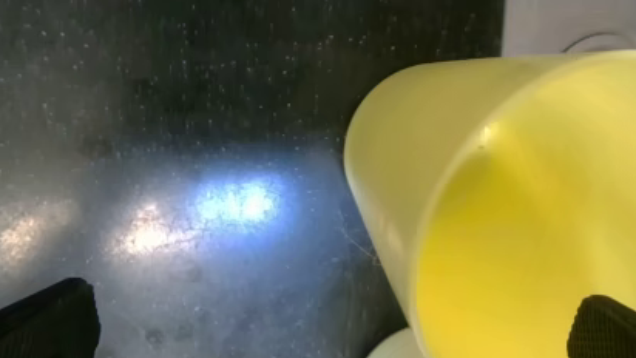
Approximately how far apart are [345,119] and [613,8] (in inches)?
4.32

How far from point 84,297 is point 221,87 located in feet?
0.248

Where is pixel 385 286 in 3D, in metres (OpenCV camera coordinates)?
(0.025, 0.040, 0.188)

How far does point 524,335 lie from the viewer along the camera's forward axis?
127 mm

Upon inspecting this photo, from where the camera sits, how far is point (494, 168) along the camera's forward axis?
6.43 inches

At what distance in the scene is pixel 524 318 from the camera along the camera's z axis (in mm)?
131

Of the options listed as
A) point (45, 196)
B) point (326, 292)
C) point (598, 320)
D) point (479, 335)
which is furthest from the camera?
point (326, 292)

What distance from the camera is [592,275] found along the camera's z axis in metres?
0.131

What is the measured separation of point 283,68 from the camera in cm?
15.6

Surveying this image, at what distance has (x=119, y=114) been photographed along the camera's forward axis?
5.78 inches

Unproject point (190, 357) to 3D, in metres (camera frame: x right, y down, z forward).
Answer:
(-0.045, 0.062, 0.175)

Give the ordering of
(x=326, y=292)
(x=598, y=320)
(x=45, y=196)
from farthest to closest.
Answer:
(x=326, y=292) → (x=45, y=196) → (x=598, y=320)

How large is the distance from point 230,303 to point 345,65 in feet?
0.293

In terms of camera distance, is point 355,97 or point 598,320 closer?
point 598,320

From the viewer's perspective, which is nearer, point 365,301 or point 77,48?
point 77,48

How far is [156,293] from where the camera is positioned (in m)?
0.165

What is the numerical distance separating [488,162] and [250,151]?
7.7cm

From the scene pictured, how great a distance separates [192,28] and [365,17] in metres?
0.054

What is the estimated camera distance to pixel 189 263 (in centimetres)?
16.5

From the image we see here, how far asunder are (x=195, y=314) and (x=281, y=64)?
0.089 m

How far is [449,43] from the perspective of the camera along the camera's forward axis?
6.62 inches

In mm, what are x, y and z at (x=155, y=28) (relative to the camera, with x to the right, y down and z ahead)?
(-47, -44, 143)

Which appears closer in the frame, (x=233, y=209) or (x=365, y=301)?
(x=233, y=209)
